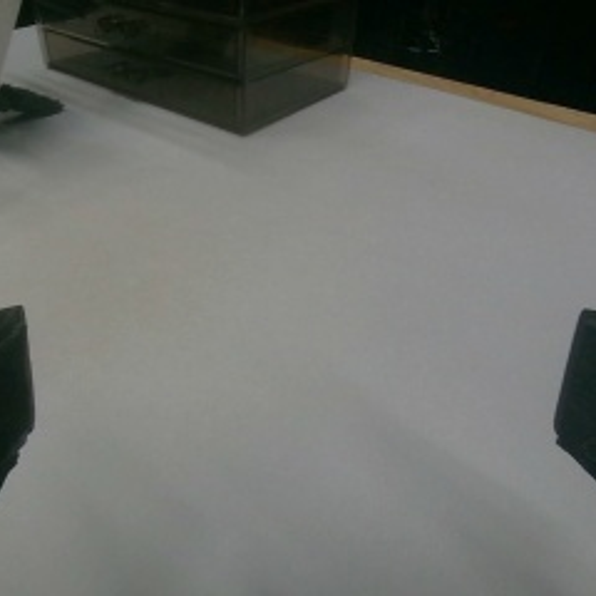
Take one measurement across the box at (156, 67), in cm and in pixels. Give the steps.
Physical span ≈ 25.2 cm
Edges: (50, 67), (348, 67)
Span in the image = 348 - 50 = 298 px
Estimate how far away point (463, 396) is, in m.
0.19
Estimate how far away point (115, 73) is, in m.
0.41
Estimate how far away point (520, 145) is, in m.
0.35
